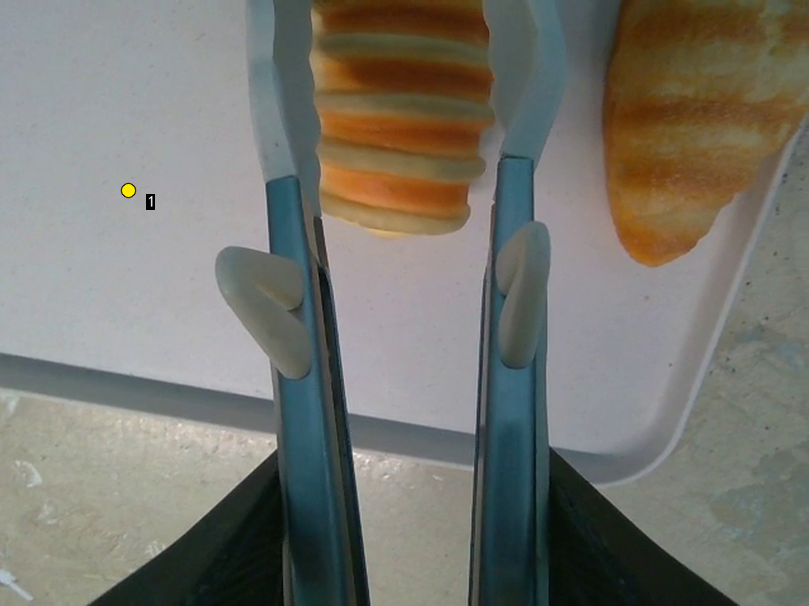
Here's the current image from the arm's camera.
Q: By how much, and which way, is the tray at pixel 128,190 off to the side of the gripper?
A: Left: 110 mm
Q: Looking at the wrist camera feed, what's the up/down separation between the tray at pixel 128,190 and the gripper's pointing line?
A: Up: 23 mm
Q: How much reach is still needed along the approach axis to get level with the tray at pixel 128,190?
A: 117 mm
